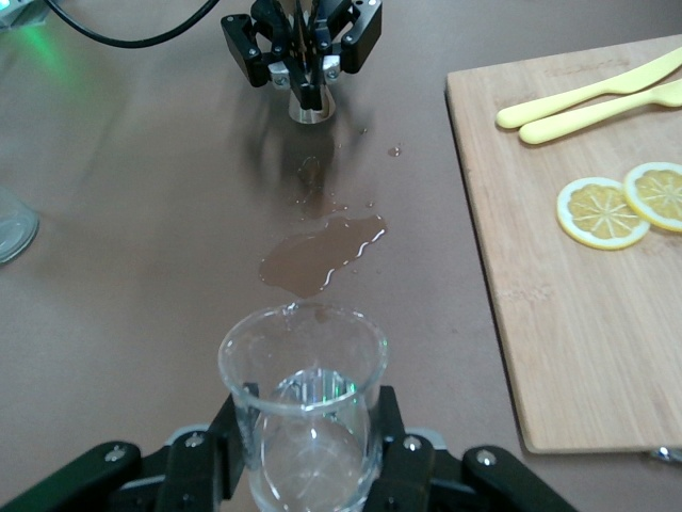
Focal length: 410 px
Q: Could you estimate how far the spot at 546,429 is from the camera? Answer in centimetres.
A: Maybe 22.1 cm.
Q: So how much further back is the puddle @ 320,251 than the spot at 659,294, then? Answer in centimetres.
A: My estimate is 8.2 cm.
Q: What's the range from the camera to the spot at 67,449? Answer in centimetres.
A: It's about 28.1 cm away.
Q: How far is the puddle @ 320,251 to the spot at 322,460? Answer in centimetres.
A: The distance is about 22.2 cm.
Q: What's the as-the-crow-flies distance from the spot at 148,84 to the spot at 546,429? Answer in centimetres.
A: I get 54.0 cm.
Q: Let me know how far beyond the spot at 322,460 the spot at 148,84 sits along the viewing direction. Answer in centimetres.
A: Close to 38.6 cm.
